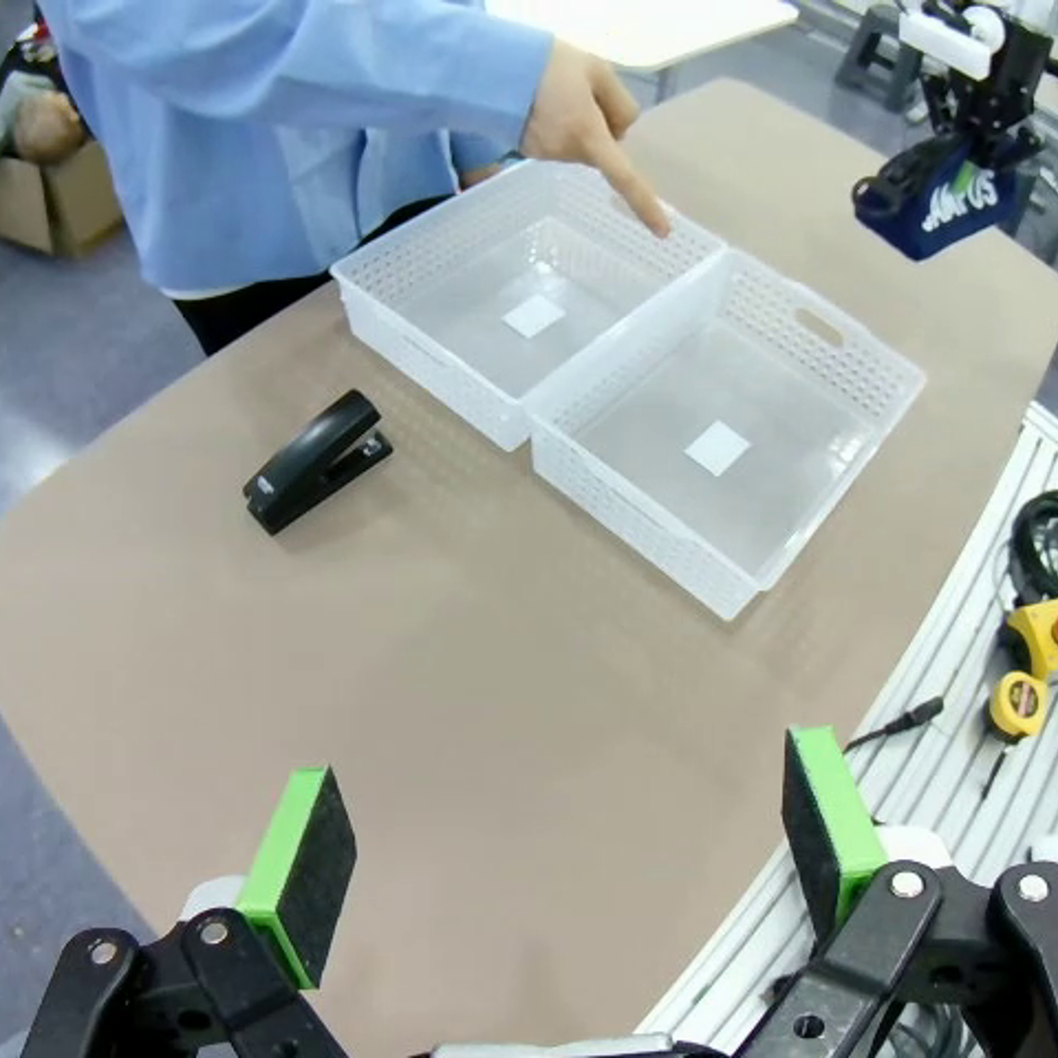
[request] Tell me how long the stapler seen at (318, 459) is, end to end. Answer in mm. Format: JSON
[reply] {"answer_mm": 115}
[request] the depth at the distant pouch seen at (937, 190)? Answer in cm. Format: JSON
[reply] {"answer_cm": 54.8}
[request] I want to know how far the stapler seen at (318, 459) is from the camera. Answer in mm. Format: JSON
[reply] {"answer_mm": 561}
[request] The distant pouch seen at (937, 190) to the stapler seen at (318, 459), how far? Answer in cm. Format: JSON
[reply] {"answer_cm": 54.2}
